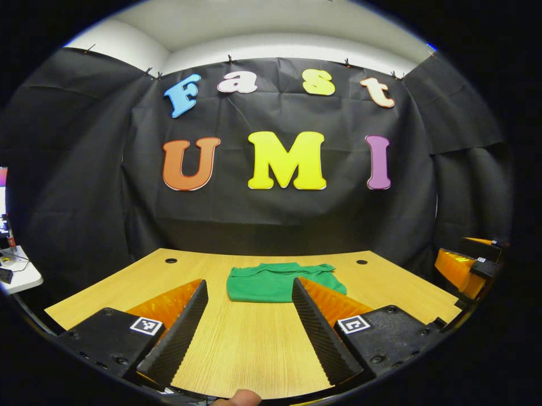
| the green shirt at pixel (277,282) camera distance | 52.6 cm |
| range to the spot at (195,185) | 76.5 cm |
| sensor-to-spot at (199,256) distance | 70.3 cm |
